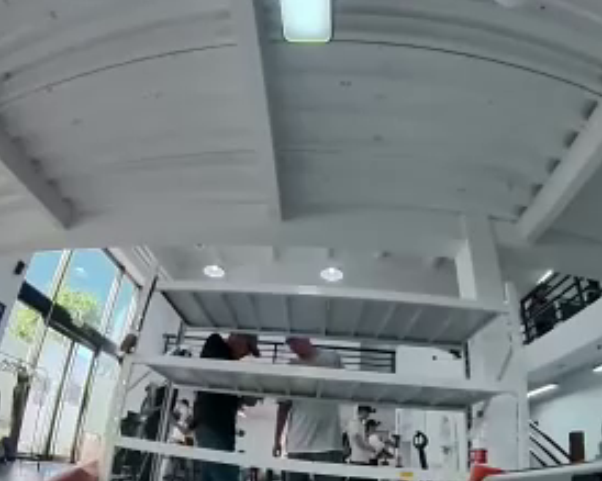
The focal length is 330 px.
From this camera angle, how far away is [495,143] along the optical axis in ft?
6.852

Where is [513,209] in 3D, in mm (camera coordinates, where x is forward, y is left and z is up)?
(2504, -1642, 327)

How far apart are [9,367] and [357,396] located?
4.773 metres

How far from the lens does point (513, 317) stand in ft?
5.239

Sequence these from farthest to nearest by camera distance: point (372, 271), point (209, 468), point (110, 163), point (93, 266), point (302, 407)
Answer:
point (372, 271)
point (93, 266)
point (110, 163)
point (302, 407)
point (209, 468)

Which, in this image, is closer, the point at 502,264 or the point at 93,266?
the point at 502,264

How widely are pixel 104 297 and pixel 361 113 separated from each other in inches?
252.44

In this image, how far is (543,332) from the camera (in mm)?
5094

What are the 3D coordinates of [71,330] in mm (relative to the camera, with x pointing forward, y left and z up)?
(5043, 4124, -1357)

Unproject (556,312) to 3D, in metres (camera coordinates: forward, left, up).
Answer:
(4.850, -4.310, -0.899)

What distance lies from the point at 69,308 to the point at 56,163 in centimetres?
397.9

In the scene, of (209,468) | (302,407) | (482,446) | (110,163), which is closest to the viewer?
(482,446)

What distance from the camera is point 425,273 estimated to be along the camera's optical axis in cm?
689.0

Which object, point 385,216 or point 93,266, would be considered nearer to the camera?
point 385,216

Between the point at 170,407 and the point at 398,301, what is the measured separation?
5.071ft

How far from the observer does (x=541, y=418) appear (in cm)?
528.0

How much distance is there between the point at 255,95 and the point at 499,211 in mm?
1981

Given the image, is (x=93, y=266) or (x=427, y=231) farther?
(x=93, y=266)

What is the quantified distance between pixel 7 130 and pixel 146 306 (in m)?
1.859

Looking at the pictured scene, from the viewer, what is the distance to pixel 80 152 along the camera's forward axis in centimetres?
230.0

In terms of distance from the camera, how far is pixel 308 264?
7883 mm

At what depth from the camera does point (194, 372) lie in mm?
1546

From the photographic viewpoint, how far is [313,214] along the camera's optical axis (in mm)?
2642
